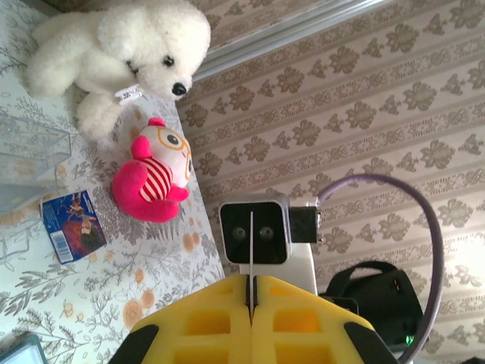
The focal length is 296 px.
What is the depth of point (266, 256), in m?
0.18
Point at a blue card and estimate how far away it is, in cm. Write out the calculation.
Location: (72, 224)
Opposite edges: (61, 196), (85, 257)
Size in pixels = √((85 − 61)² + (257 − 196)²) = 66 px
Physical size ≈ 7.4 cm
Distance = focal length × physical size / size in pixels = 296 × 7.4 / 66 = 33.2 cm
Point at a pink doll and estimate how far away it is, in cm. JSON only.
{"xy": [155, 178], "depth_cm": 45.7}
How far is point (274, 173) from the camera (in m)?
0.77
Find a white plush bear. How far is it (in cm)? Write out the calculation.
Location: (115, 53)
Opposite edges: (28, 87), (206, 51)
Size in pixels = √((206 − 28)² + (87 − 51)²) = 182 px
Physical size ≈ 22.1 cm
Distance = focal length × physical size / size in pixels = 296 × 22.1 / 182 = 35.9 cm
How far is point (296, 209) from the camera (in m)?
0.18
